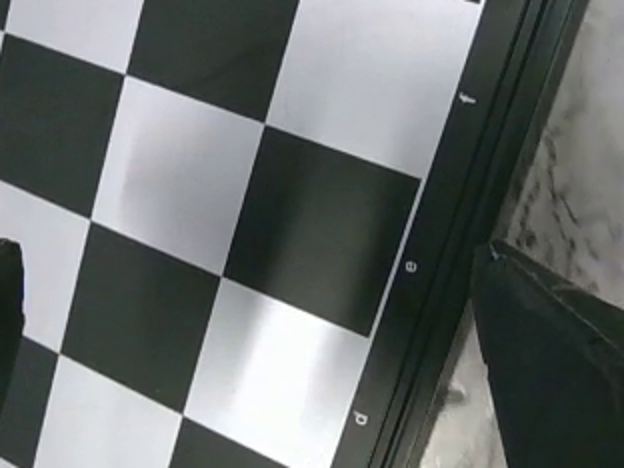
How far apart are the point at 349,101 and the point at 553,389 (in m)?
0.08

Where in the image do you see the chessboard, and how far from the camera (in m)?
(37,71), 0.191 m

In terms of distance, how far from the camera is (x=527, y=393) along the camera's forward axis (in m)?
0.12

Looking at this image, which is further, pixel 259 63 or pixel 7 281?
pixel 259 63

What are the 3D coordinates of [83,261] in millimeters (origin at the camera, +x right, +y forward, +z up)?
(-58, 197, -7)

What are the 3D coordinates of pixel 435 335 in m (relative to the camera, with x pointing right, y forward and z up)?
(0.027, 0.175, -0.022)

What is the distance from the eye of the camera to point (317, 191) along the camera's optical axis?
17.5cm

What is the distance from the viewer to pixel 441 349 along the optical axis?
0.576 feet

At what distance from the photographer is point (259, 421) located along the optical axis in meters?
0.19

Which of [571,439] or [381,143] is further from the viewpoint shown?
[381,143]

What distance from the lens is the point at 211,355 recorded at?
0.627 ft

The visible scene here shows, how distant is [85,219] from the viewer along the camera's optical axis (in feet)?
0.64

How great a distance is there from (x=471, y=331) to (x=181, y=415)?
2.91 inches

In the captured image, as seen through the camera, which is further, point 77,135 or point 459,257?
point 77,135

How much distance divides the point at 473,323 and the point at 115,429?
0.10 m

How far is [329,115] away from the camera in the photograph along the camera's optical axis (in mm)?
171

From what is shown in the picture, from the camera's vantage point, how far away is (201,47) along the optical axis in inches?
6.95
